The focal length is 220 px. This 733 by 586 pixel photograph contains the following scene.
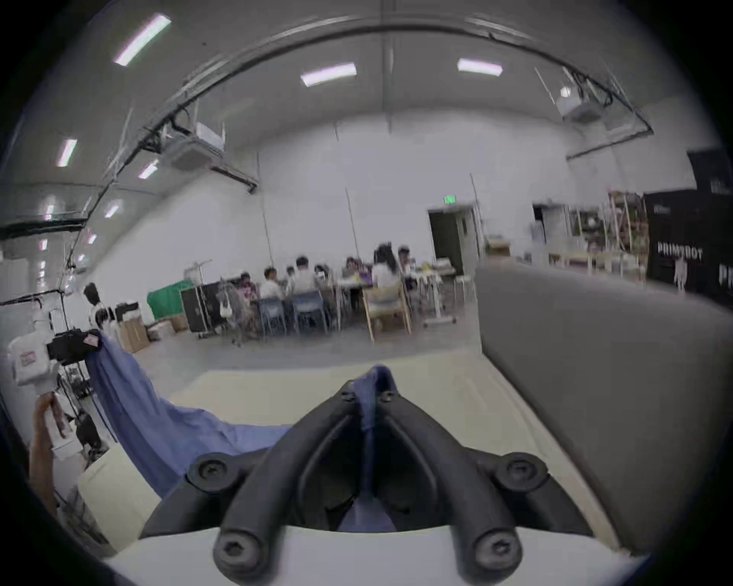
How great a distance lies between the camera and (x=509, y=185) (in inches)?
207.82

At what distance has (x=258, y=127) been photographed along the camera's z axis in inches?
180.24

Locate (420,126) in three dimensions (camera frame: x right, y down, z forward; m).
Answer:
(1.609, -4.978, 5.108)

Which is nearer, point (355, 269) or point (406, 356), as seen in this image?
point (406, 356)

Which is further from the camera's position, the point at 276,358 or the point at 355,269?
the point at 355,269

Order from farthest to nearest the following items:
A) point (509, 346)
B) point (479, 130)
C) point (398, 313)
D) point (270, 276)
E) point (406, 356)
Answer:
point (479, 130), point (398, 313), point (270, 276), point (406, 356), point (509, 346)

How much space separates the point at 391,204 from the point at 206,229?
6.220 metres

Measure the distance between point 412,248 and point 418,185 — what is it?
5.929 feet

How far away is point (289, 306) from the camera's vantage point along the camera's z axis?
11.990 feet

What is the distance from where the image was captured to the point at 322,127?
5.263 meters

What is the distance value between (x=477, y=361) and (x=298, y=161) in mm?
6723

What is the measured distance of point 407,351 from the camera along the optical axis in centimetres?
242.3

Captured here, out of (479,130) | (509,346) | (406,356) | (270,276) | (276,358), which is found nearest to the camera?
(509,346)

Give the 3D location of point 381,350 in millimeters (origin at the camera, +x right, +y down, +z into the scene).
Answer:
(184, 700, 2591)

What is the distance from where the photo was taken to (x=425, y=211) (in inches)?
221.25

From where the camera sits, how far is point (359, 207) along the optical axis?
18.682ft

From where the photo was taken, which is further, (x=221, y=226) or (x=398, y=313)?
(x=221, y=226)

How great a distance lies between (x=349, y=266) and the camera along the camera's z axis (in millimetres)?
4515

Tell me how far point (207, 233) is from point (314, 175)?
4194mm

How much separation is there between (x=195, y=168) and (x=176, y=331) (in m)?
5.740

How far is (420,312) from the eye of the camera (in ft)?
12.824

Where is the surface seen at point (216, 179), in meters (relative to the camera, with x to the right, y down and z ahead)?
(-5.178, -3.930, 5.648)

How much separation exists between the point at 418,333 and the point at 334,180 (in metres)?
4.866
